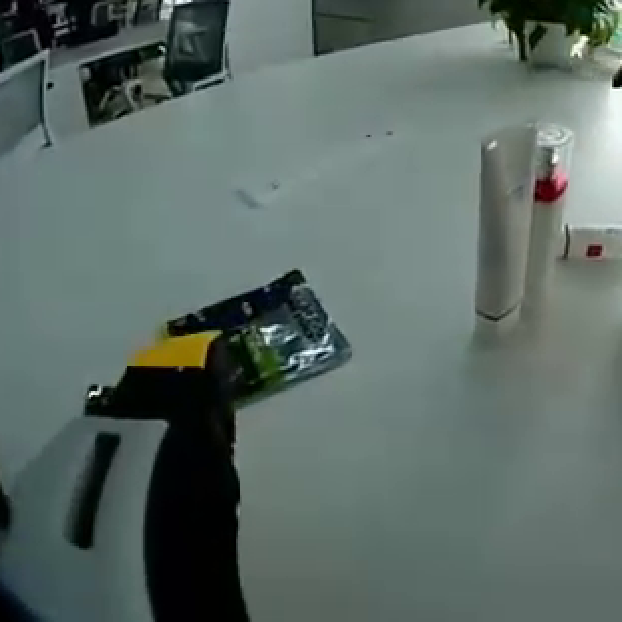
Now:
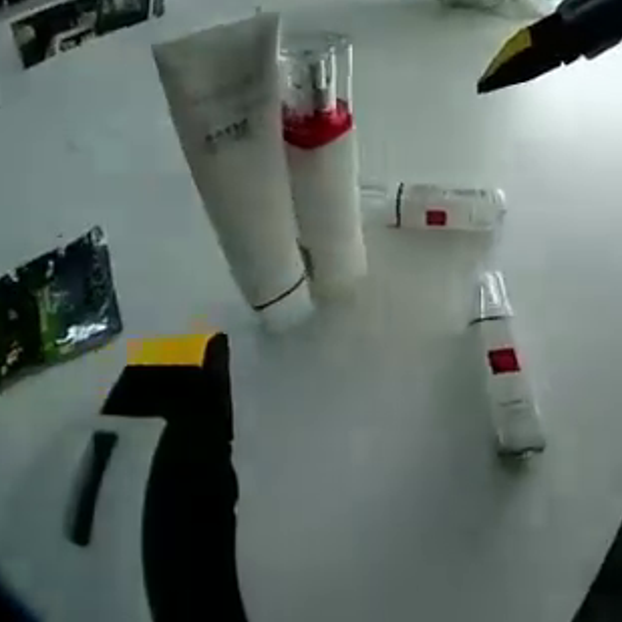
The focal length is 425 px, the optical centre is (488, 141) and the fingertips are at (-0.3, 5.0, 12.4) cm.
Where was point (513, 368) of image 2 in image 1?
out of view
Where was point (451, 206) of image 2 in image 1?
[606, 241]
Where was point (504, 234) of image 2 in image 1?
out of view
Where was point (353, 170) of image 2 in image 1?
[562, 216]
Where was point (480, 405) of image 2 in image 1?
out of view
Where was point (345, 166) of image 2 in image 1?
[560, 214]
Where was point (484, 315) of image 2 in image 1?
out of view
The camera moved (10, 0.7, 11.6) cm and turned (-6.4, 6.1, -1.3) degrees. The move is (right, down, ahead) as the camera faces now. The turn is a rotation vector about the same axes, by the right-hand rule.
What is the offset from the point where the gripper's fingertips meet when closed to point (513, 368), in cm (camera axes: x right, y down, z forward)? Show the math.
Match in image 1: out of view, so can't triangulate
Depth by eye: about 19.9 cm
Right of the camera: about 1.3 cm
Down from the camera: about 11.9 cm
Offset = (right, down, depth) - fingertips = (1.3, 11.9, 19.9) - (-0.3, 5.0, 12.4) = (1.6, 6.9, 7.5) cm
Between the fingers? no
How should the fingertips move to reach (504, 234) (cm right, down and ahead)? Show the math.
Match in image 1: out of view, so can't triangulate
Depth by eye: about 33.2 cm
Right of the camera = (x - centre x) * depth / focal length = (504 - 488) * 33.2 / 425 = 1.2 cm
Down from the camera = (y - centre y) * depth / focal length = (234 - 141) * 33.2 / 425 = 7.3 cm
Offset = (right, down, depth) - fingertips = (1.2, 7.3, 33.2) - (-0.3, 5.0, 12.4) = (1.5, 2.3, 20.8) cm
Between the fingers? no
